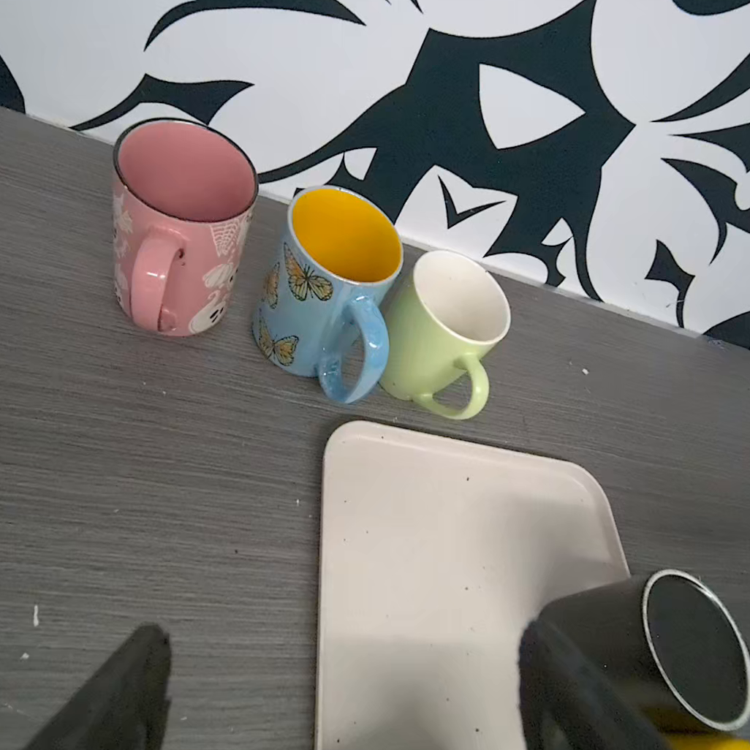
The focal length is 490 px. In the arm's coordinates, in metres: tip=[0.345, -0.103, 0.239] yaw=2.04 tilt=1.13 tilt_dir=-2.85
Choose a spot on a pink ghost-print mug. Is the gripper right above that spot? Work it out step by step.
Pink ghost-print mug: at (186, 177)
Where the gripper would land: (186, 725)
Gap right in the picture ≈ -0.061 m
Gap up in the picture ≈ 0.292 m
Picture right, in the arm's axes = (cos(yaw), sin(yaw)) = (cos(2.04), sin(2.04)) = (-0.452, 0.892)
Picture up, in the arm's axes = (-sin(yaw), cos(yaw)) = (-0.892, -0.452)
Move = gap right × picture right + gap up × picture up = -0.061 × (-0.452, 0.892) + 0.292 × (-0.892, -0.452) = (-0.233, -0.186) m
New position = tip + move = (0.345, -0.103) + (-0.233, -0.186) = (0.112, -0.289) m
Length of the move = √((-0.233)² + (-0.186)²) = 0.298 m
Lined up (within 0.02 m)? 0.298 ≥ 0.02, so no
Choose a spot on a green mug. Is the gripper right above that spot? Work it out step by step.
Green mug: at (460, 314)
Where the gripper would land: (186, 725)
Gap right in the picture ≈ 0.170 m
Gap up in the picture ≈ 0.264 m
Picture right, in the arm's axes = (cos(yaw), sin(yaw)) = (cos(2.04), sin(2.04)) = (-0.452, 0.892)
Picture up, in the arm's axes = (-sin(yaw), cos(yaw)) = (-0.892, -0.452)
Move = gap right × picture right + gap up × picture up = 0.170 × (-0.452, 0.892) + 0.264 × (-0.892, -0.452) = (-0.312, 0.032) m
New position = tip + move = (0.345, -0.103) + (-0.312, 0.032) = (0.033, -0.071) m
Length of the move = √((-0.312)² + 0.032²) = 0.314 m
Lined up (within 0.02 m)? 0.314 ≥ 0.02, so no
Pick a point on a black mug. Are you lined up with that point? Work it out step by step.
Black mug: at (654, 628)
Where the gripper would land: (186, 725)
Gap right in the picture ≈ 0.247 m
Gap up in the picture ≈ 0.040 m
Picture right, in the arm's axes = (cos(yaw), sin(yaw)) = (cos(2.04), sin(2.04)) = (-0.452, 0.892)
Picture up, in the arm's axes = (-sin(yaw), cos(yaw)) = (-0.892, -0.452)
Move = gap right × picture right + gap up × picture up = 0.247 × (-0.452, 0.892) + 0.040 × (-0.892, -0.452) = (-0.147, 0.202) m
New position = tip + move = (0.345, -0.103) + (-0.147, 0.202) = (0.198, 0.099) m
Length of the move = √((-0.147)² + 0.202²) = 0.250 m
Lined up (within 0.02 m)? 0.250 ≥ 0.02, so no
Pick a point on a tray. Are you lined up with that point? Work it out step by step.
Tray: at (464, 531)
Where the gripper would land: (186, 725)
Gap right in the picture ≈ 0.191 m
Gap up in the picture ≈ 0.118 m
Picture right, in the arm's axes = (cos(yaw), sin(yaw)) = (cos(2.04), sin(2.04)) = (-0.452, 0.892)
Picture up, in the arm's axes = (-sin(yaw), cos(yaw)) = (-0.892, -0.452)
Move = gap right × picture right + gap up × picture up = 0.191 × (-0.452, 0.892) + 0.118 × (-0.892, -0.452) = (-0.192, 0.117) m
New position = tip + move = (0.345, -0.103) + (-0.192, 0.117) = (0.153, 0.014) m
Length of the move = √((-0.192)² + 0.117²) = 0.225 m
Lined up (within 0.02 m)? 0.225 ≥ 0.02, so no
